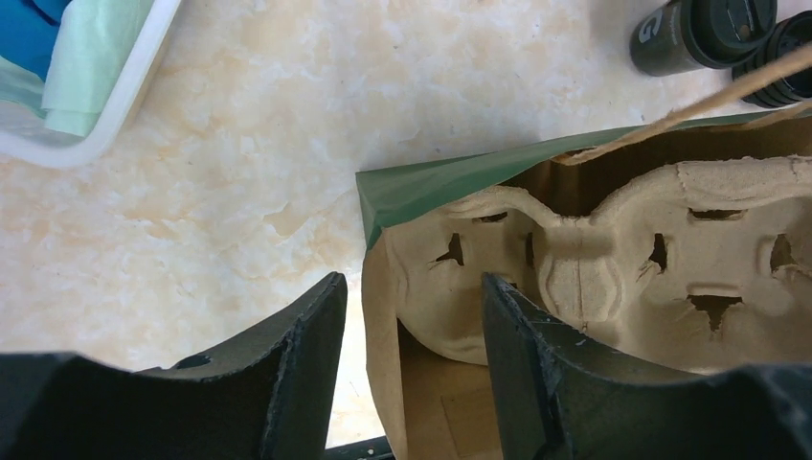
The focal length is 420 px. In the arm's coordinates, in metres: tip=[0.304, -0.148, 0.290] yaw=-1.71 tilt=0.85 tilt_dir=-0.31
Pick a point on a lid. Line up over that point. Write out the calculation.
Lid: pixel (734, 23)
Going straight down, the gripper lands at: (362, 238)
Gap right in the image ≈ 0.314 m
Gap up in the image ≈ 0.189 m
Image right, in the arm's axes = (cos(yaw), sin(yaw)) = (cos(-1.71), sin(-1.71)) = (-0.139, -0.990)
Image up, in the arm's axes = (-sin(yaw), cos(yaw)) = (0.990, -0.139)
Move = gap right * image right + gap up * image up = 0.314 * (-0.139, -0.990) + 0.189 * (0.990, -0.139) = (0.143, -0.337) m
Target = tip + move = (0.304, -0.148) + (0.143, -0.337) = (0.447, -0.485) m
Distance to move = sqrt(0.143^2 + (-0.337)^2) = 0.366 m
Lined up already (within 0.02 m)? 0.366 >= 0.02, so no
